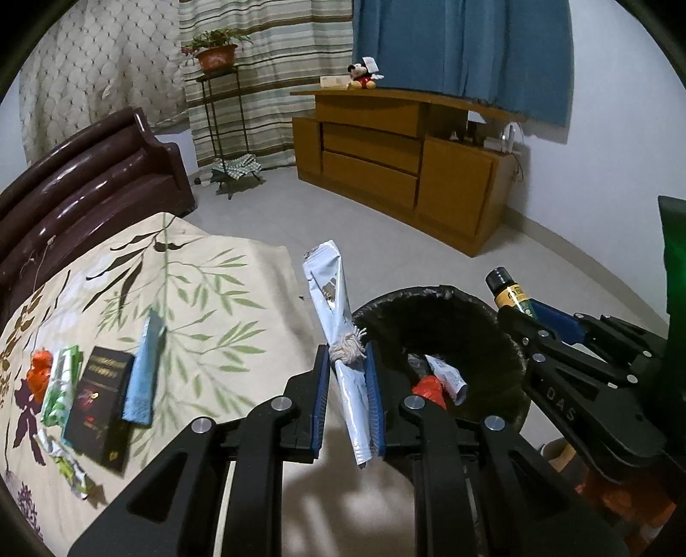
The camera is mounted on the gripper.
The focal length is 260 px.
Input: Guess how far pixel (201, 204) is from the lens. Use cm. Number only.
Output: 167.4
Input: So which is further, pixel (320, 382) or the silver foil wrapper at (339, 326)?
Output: silver foil wrapper at (339, 326)
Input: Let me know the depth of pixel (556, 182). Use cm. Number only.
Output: 101.4
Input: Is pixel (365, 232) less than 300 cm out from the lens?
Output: yes
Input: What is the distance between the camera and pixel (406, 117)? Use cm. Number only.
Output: 92.9
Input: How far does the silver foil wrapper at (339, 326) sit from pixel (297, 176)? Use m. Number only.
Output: 1.998
